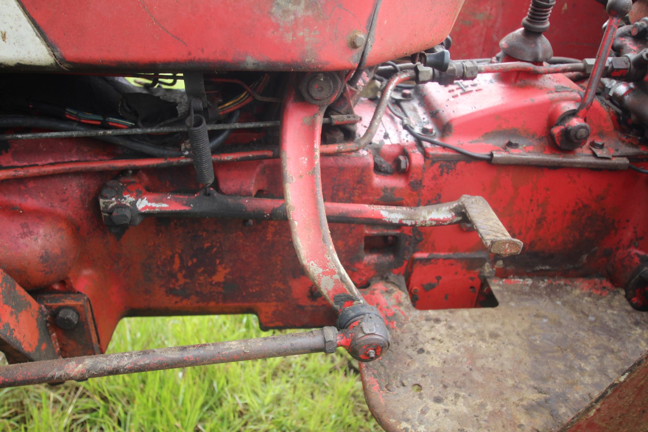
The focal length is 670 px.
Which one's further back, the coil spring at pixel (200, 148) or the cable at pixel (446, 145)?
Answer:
the cable
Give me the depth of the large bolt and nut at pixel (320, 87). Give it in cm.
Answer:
71.9cm
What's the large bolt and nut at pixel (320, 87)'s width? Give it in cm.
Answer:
4.4cm
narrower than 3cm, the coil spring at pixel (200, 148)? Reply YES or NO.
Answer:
YES
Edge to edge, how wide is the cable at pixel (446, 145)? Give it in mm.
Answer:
5mm
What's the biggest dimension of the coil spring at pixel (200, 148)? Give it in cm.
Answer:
8.3cm
